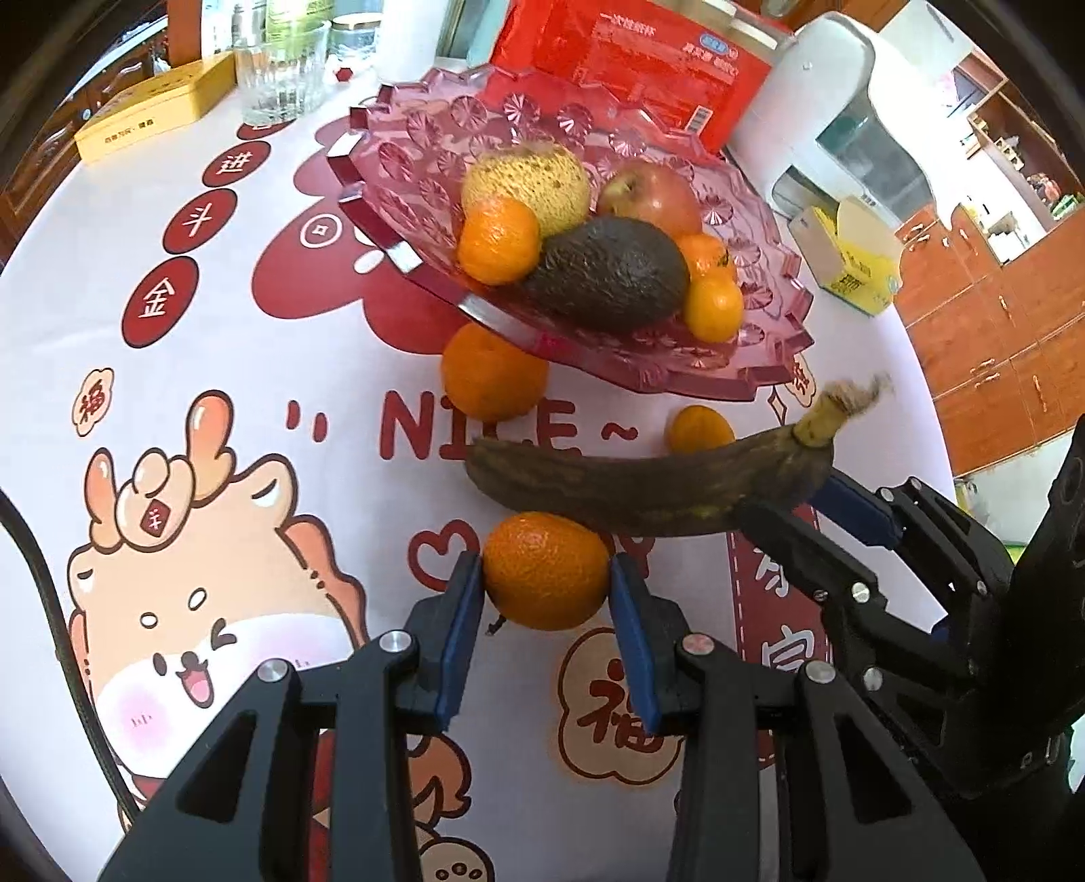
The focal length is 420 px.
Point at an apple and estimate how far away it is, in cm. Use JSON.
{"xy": [645, 191], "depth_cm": 19.9}
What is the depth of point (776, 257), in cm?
21.6
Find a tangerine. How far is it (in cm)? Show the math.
Pixel: (544, 564)
Opposite edges: (545, 513), (545, 629)
Size in the image = 629 - 513 = 116 px
Real size ≈ 3.3 cm
Distance = focal length × real size / size in the image = 420 × 3.3 / 116 = 11.9 cm
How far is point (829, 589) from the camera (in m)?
0.099
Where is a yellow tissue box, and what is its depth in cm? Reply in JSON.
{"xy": [853, 252], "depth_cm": 31.7}
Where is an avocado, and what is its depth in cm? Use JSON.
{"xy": [608, 273], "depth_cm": 16.6}
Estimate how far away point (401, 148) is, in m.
0.167
